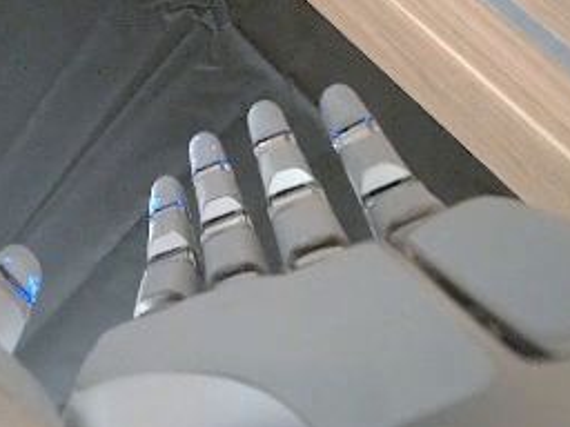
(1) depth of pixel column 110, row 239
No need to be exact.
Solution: The depth is 56 centimeters.
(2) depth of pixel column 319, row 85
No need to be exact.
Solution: The depth is 53 centimeters.
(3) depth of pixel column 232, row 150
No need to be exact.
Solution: The depth is 54 centimeters.
